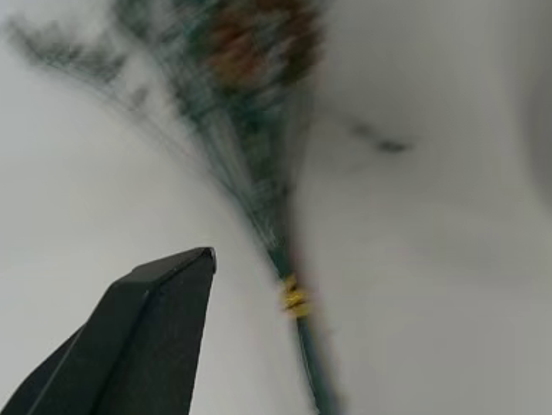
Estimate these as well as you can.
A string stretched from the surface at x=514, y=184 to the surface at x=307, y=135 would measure 0.08 meters.
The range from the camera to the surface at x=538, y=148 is 0.20 meters.
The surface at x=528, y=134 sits 0.20 meters from the camera.
